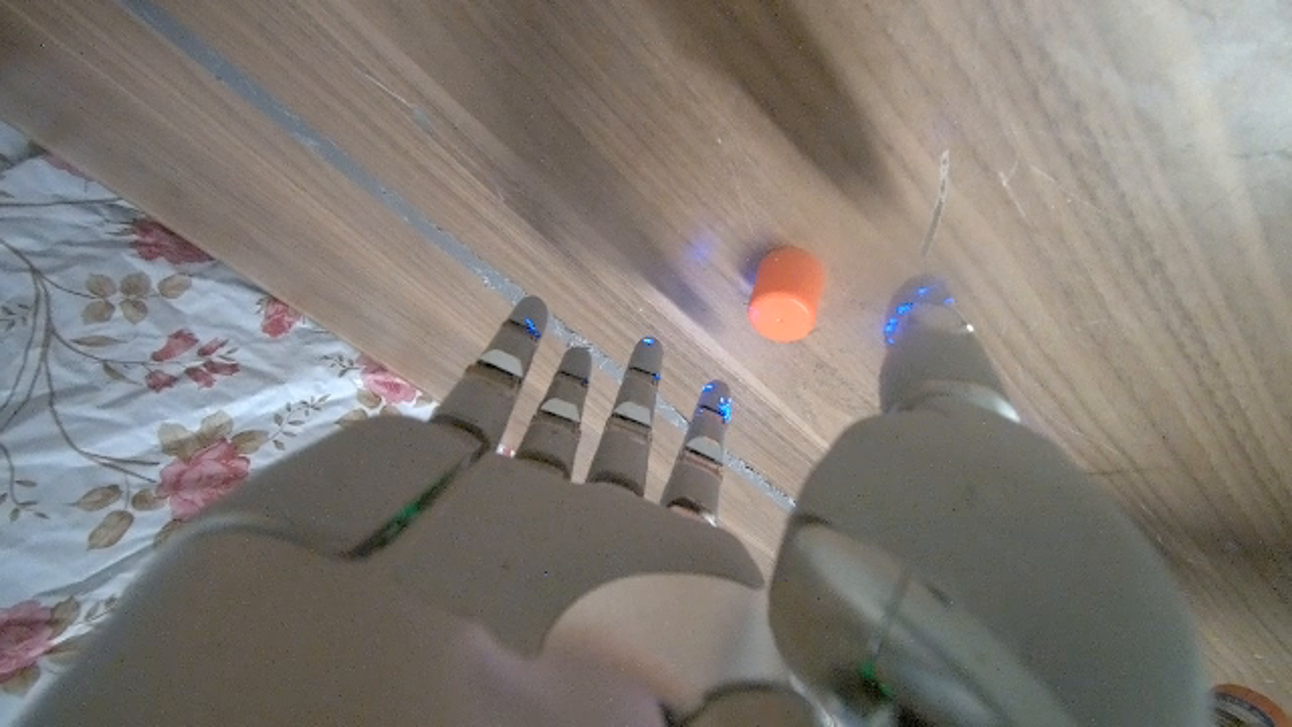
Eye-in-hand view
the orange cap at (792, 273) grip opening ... 2.4 centimetres.
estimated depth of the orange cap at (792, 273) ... 17.4 centimetres.
